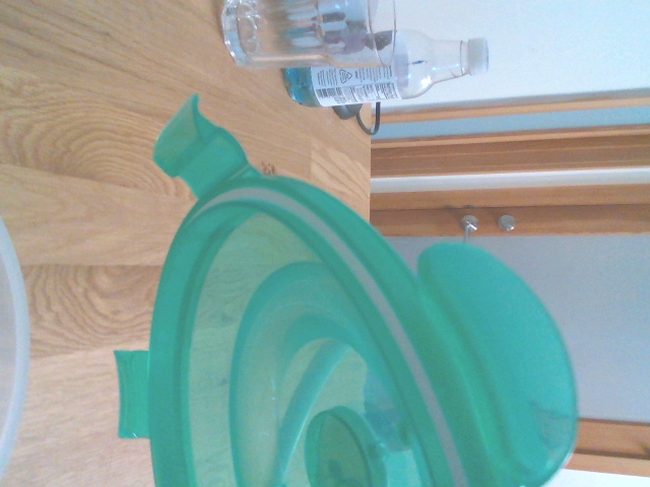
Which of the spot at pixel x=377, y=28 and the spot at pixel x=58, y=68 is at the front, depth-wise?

spot at pixel x=58, y=68

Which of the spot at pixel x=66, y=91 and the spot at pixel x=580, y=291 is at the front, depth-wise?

spot at pixel x=66, y=91

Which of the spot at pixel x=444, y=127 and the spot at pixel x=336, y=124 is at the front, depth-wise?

spot at pixel x=336, y=124

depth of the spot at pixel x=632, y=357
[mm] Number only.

2415

